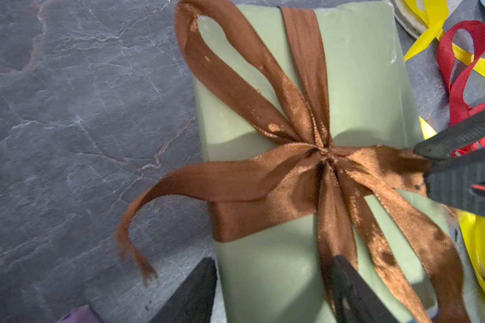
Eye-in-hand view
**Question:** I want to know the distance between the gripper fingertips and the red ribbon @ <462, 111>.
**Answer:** Estimated at 0.260 metres.

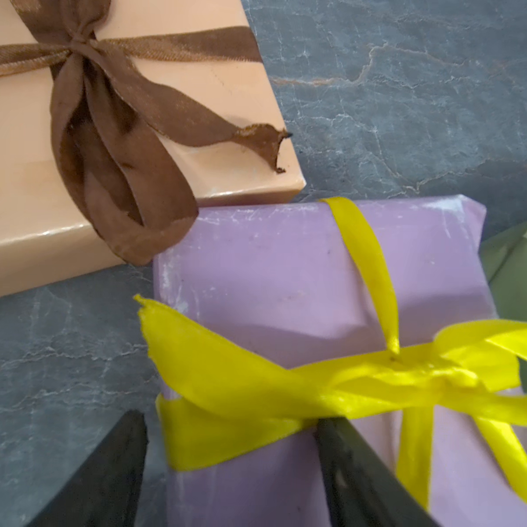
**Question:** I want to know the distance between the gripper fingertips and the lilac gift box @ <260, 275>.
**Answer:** Estimated at 0.048 metres.

